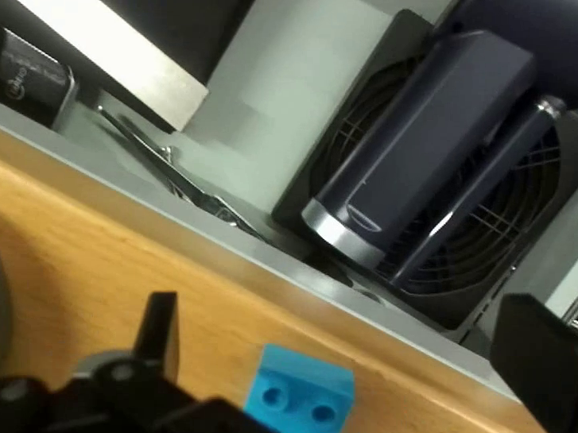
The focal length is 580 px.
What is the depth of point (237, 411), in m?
0.094
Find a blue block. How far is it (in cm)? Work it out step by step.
Pixel: (300, 400)
Endpoints: (251, 383), (347, 416)
Size in pixels = √((347 - 251)² + (416 - 383)²) = 102 px
True size ≈ 3.4 cm
Distance from the camera = focal length · true size / size in pixels = 580 · 3.4 / 102 = 19.3 cm
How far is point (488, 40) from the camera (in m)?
0.255
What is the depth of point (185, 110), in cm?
29.8
